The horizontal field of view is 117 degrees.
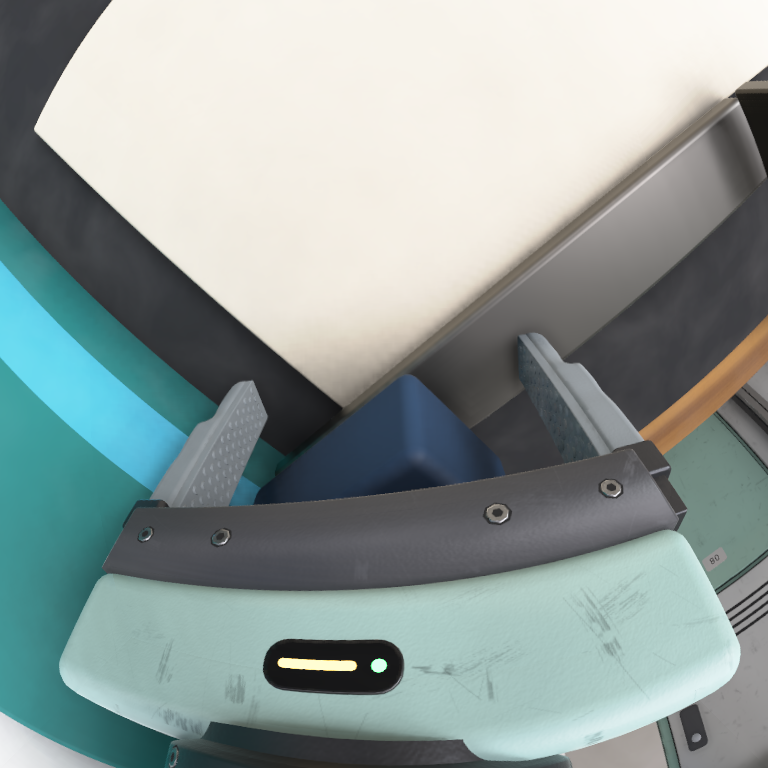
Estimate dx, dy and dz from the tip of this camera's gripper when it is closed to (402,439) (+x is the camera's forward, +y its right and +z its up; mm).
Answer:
(-52, 5, -17)

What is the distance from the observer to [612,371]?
6.74 inches

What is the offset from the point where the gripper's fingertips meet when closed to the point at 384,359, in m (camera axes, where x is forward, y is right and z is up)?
(0.008, 0.000, 0.008)

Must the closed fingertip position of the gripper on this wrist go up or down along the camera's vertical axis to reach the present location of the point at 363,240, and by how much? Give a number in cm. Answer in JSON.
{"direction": "up", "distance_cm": 5.2}

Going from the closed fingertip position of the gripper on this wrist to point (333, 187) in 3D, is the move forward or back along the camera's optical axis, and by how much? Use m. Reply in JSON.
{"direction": "back", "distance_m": 0.029}

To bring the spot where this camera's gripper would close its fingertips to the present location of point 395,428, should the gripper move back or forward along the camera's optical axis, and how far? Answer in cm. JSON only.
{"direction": "back", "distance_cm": 4.6}

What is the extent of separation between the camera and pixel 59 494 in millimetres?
90

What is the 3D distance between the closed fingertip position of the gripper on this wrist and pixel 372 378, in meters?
0.014

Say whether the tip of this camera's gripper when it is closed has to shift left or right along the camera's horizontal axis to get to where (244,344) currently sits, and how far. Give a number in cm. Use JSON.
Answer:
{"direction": "left", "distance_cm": 6.4}

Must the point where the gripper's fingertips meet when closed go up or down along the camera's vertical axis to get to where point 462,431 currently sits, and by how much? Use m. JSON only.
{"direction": "down", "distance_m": 0.019}

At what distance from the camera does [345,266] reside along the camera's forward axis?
0.140 metres

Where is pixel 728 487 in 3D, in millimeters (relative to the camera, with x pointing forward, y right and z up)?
(343, 469, -141)

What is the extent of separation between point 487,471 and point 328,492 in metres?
0.055

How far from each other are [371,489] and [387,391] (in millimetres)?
38

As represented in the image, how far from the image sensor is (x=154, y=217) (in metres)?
0.125

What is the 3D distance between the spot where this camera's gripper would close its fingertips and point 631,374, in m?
0.135

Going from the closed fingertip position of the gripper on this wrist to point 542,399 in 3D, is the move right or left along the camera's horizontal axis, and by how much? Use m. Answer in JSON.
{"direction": "right", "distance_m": 0.054}

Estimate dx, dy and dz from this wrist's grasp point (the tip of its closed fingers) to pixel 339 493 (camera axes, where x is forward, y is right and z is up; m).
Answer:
(-0.047, -0.013, -0.034)

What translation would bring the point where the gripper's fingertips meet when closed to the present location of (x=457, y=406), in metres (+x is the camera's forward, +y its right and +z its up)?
(0.007, 0.032, -0.012)

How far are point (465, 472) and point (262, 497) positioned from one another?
0.293 feet
